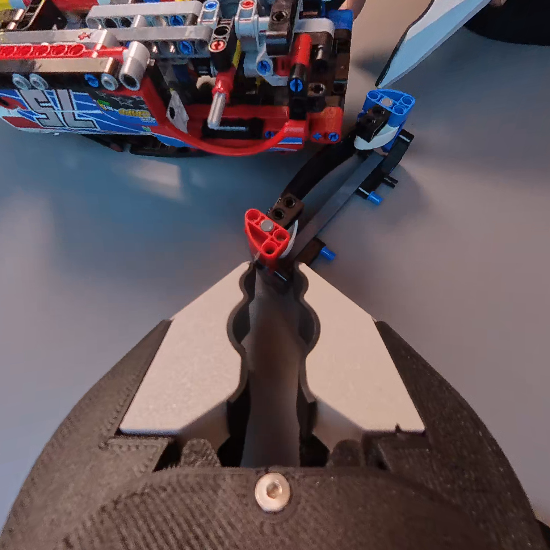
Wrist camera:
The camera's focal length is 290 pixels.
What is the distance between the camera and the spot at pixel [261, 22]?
roughly 128 mm

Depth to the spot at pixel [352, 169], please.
roughly 193 mm

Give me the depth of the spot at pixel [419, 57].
roughly 174 mm

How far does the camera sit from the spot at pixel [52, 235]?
roughly 173 mm

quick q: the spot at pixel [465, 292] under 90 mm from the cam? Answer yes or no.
no

